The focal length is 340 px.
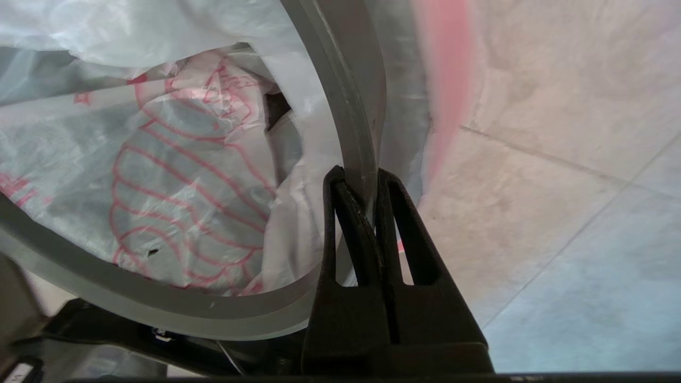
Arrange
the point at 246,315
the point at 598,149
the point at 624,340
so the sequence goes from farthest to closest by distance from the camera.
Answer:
the point at 624,340 → the point at 598,149 → the point at 246,315

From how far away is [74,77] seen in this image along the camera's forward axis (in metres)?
0.186

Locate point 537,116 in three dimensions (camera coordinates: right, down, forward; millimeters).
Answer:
(224, -87, 388)

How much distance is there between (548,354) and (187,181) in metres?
0.725

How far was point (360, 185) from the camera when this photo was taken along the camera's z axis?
11.8cm

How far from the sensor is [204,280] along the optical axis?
0.207 meters

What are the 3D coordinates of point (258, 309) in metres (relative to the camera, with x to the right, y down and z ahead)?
(-0.042, 0.059, 0.173)

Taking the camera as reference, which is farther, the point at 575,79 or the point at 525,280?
the point at 525,280

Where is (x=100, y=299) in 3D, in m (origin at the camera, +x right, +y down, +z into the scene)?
(-0.144, 0.064, 0.202)

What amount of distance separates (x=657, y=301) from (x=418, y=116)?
0.474 m

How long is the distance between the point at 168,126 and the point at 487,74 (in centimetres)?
32.7

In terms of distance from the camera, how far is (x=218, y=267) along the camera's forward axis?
208 mm

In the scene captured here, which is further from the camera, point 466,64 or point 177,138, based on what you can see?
point 466,64

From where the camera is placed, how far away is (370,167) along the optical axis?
0.115 meters

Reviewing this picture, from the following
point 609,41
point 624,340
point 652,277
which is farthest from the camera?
point 624,340

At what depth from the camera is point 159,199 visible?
206 mm

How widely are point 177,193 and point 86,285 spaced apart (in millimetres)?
75

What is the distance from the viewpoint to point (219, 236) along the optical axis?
0.210m

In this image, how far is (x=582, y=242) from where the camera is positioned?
0.477m

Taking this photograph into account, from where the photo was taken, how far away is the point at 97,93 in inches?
7.32

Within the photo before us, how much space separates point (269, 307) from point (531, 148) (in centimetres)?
37.5

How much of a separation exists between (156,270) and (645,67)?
474 mm

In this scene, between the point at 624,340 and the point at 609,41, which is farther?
the point at 624,340
